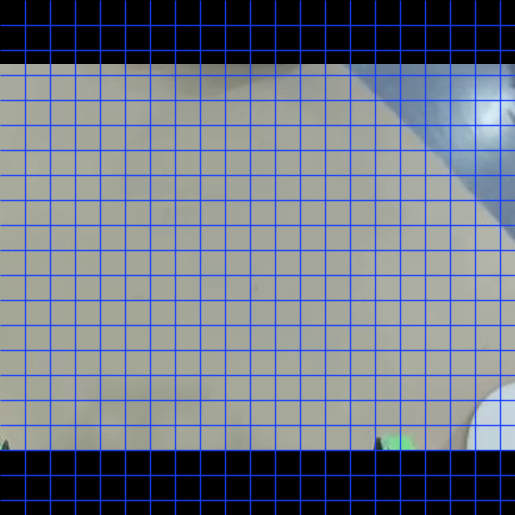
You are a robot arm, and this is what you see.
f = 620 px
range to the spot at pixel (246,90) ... 519 millimeters
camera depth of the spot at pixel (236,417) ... 442 millimeters
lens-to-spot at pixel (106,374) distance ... 431 millimeters
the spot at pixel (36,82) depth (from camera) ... 485 millimeters
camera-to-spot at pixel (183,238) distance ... 471 millimeters
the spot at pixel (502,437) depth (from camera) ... 420 millimeters
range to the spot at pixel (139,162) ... 482 millimeters
